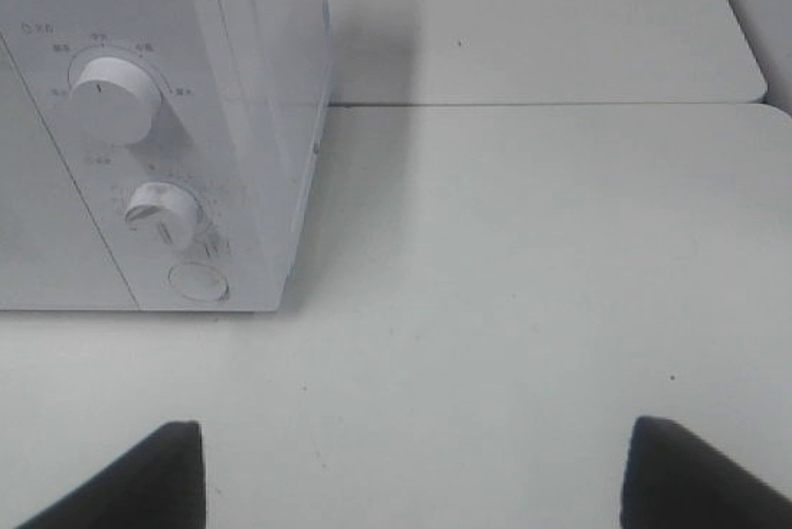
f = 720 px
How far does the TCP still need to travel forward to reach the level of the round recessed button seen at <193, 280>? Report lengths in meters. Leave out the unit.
0.318
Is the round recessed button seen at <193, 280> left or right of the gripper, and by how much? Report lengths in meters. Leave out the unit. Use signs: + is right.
-0.129
